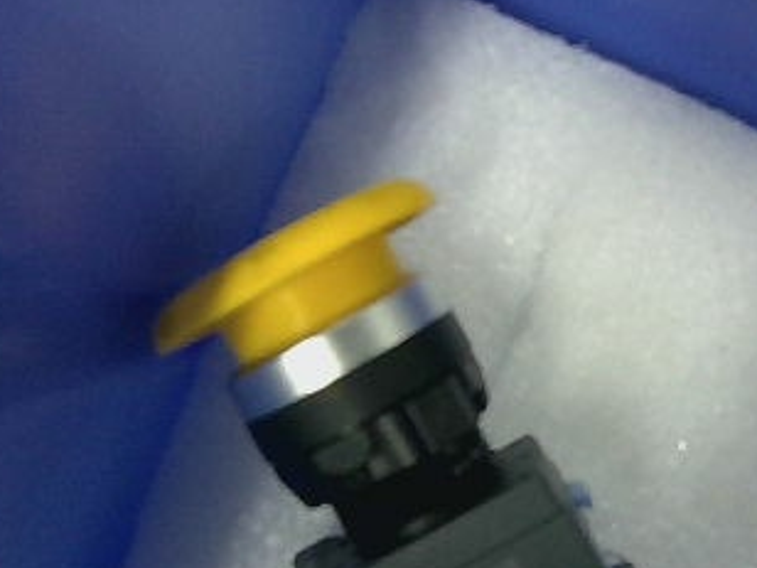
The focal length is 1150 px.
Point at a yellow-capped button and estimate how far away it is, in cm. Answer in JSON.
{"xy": [323, 266], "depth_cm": 13.3}
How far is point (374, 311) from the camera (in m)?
0.13
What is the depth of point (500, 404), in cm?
18.5
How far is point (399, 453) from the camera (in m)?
0.14
